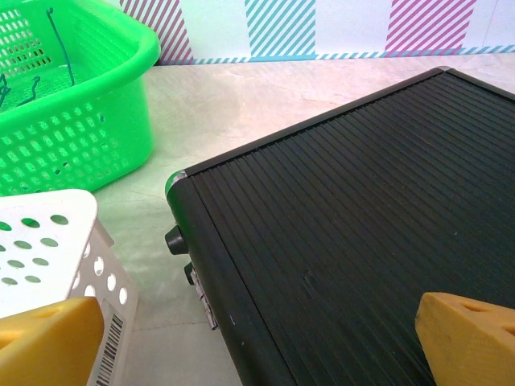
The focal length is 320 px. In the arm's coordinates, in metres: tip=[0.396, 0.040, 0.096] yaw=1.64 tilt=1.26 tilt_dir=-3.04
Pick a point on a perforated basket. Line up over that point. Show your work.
Perforated basket: pixel (81, 136)
Going straight down, the gripper lands at: (264, 338)
Error right in the picture ≈ -0.123 m
Error up in the picture ≈ 0.140 m
Picture right, in the arm's axes = (cos(yaw), sin(yaw)) = (cos(1.64), sin(1.64)) = (-0.069, 0.998)
Picture up, in the arm's axes = (-sin(yaw), cos(yaw)) = (-0.998, -0.069)
Move = error right * picture right + error up * picture up = -0.123 * (-0.069, 0.998) + 0.140 * (-0.998, -0.069) = (-0.131, -0.132) m
New position = tip + move = (0.396, 0.040) + (-0.131, -0.132) = (0.265, -0.092) m
Length of the move = sqrt((-0.131)^2 + (-0.132)^2) = 0.186 m
Lined up before moving (within 0.02 m)? 0.186 >= 0.02, so no
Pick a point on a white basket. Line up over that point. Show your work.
White basket: pixel (51, 235)
Going straight down, the gripper lands at: (264, 338)
Error right in the picture ≈ -0.105 m
Error up in the picture ≈ 0.055 m
Picture right, in the arm's axes = (cos(yaw), sin(yaw)) = (cos(1.64), sin(1.64)) = (-0.069, 0.998)
Picture up, in the arm's axes = (-sin(yaw), cos(yaw)) = (-0.998, -0.069)
Move = error right * picture right + error up * picture up = -0.105 * (-0.069, 0.998) + 0.055 * (-0.998, -0.069) = (-0.048, -0.109) m
New position = tip + move = (0.396, 0.040) + (-0.048, -0.109) = (0.348, -0.069) m
Length of the move = sqrt((-0.048)^2 + (-0.109)^2) = 0.119 m
Lined up before moving (within 0.02 m)? 0.119 >= 0.02, so no
